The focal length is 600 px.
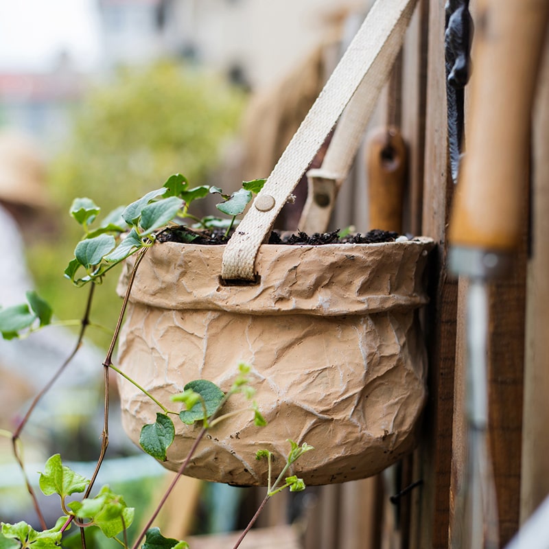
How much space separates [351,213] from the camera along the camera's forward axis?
138 cm

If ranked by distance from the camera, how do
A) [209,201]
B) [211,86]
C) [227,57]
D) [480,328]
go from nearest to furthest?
[480,328]
[209,201]
[211,86]
[227,57]

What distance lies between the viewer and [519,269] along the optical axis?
1.49ft

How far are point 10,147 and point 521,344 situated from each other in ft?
10.3

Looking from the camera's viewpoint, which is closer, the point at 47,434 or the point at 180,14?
the point at 47,434

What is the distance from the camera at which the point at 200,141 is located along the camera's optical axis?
343 cm

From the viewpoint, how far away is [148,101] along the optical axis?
3.48 metres

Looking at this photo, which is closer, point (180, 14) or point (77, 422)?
point (77, 422)

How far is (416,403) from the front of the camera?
545mm

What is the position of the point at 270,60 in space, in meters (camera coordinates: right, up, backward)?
(-0.03, 1.58, -4.40)

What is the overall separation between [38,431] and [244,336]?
2.01m

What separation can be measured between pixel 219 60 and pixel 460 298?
21.3 ft

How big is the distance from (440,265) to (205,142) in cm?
300

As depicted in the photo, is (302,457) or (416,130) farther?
(416,130)

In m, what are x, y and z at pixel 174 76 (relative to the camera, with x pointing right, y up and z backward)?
(-0.60, 1.20, -3.60)

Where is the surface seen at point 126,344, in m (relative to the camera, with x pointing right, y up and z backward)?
(-0.14, -0.07, -0.58)

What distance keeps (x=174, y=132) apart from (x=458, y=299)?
3.08 metres

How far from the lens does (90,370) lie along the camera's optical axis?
8.22ft

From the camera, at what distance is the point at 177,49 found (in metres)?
8.55

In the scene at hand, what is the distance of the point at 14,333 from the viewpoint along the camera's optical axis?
0.54m

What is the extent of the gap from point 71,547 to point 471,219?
0.55 metres

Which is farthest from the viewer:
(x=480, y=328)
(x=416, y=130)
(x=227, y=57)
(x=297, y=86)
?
(x=227, y=57)

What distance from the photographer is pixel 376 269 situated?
0.50 m
